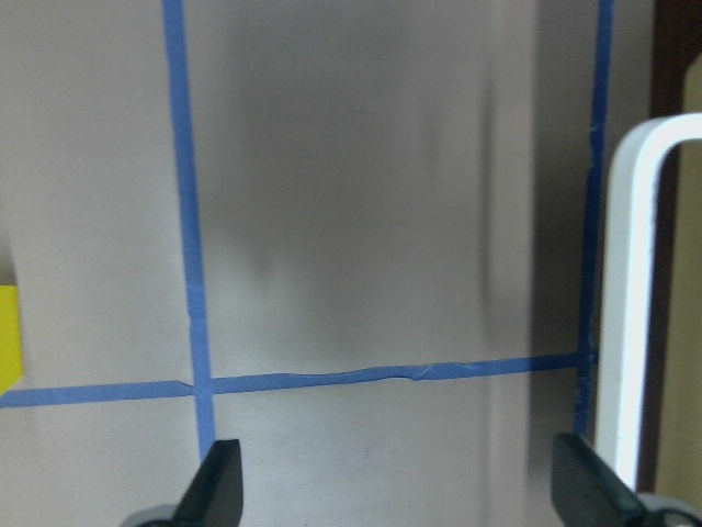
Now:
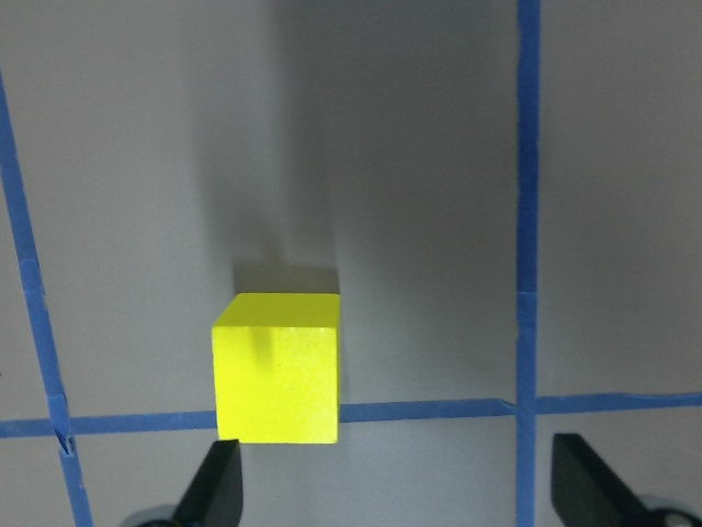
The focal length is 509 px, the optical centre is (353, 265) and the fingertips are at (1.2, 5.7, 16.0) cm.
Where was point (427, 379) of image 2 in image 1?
[103, 365]
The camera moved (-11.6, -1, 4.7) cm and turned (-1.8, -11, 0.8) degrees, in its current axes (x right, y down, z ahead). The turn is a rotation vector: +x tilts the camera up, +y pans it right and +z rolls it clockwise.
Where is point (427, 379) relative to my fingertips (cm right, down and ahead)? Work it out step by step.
In image 1: (103, 365)
Lens distortion: small
Without the rotation = (103, 365) rotated by (1.8, 11, -0.8) degrees = (217, 345)
Parallax in x = 217 - 427 = -210 px
Pixels from centre = 217 - 353 = -136 px
Depth = (focal length × move right - pixels from centre × move ahead) / parallax = (509 × (-11.6) - (-136) × 4.7) / (-210) = (-5904.4 - (-639.2)) / (-210) = -5265.2 / (-210) = 25.1 cm
Right of the camera = (x - centre x) × depth / focal length = (427 - 353) × 25.1 / 509 = 3.6 cm
Down from the camera = (y - centre y) × depth / focal length = (379 - 265) × 25.1 / 509 = 5.6 cm
From the fingertips = (right, down, depth) - fingertips = (3.6, 5.6, 25.1) - (1.2, 5.7, 16.0) = (2.4, -0.1, 9.1) cm
Is that point where the fingertips would close? no
